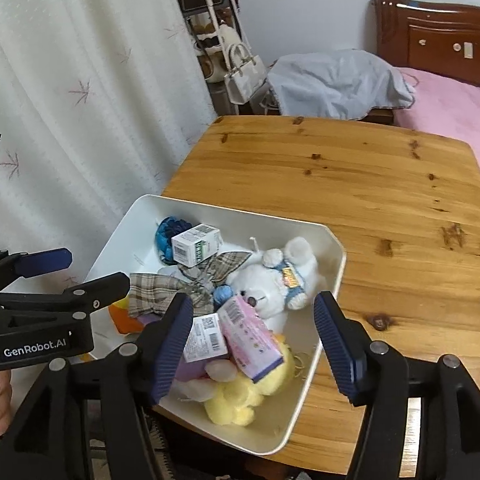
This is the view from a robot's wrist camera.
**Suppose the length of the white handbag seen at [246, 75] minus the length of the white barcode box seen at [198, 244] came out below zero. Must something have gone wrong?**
Yes.

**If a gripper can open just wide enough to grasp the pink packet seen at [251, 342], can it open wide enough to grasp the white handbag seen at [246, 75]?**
No.

